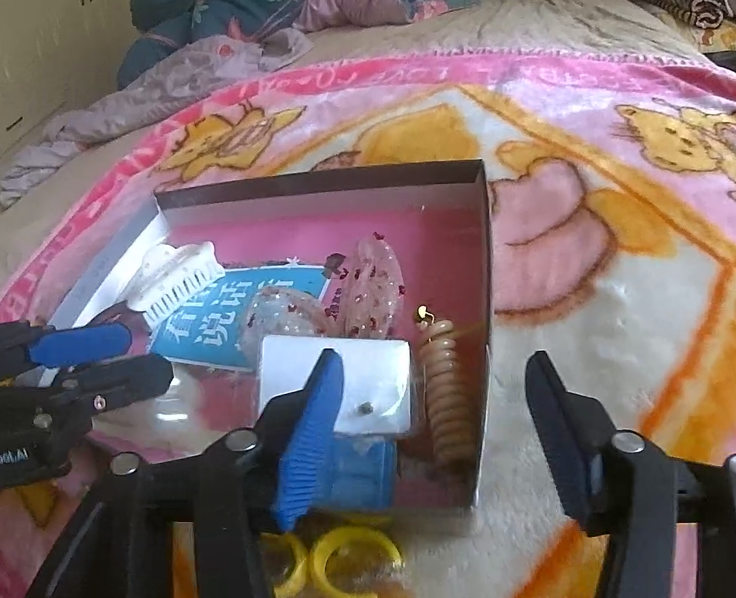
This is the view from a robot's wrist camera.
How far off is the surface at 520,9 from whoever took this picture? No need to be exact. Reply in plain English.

Looking through the camera, the surface at 520,9 is about 88 centimeters away.

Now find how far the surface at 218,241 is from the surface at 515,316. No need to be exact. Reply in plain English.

Between the surface at 515,316 and the surface at 218,241, the distance is 24 centimeters.

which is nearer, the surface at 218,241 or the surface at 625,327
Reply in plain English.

Comparing the surface at 218,241 with the surface at 625,327, the nearer to the camera is the surface at 625,327.

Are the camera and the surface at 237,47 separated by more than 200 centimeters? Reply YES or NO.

NO

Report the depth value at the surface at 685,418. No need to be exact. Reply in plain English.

As far as I can tell, the surface at 685,418 is 14 centimeters from the camera.

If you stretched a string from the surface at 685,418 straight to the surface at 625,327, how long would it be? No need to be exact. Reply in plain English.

The actual distance between the surface at 685,418 and the surface at 625,327 is close to 6 centimeters.

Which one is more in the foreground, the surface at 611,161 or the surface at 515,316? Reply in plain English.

Between the surface at 611,161 and the surface at 515,316, the one closer to the camera is the surface at 515,316.

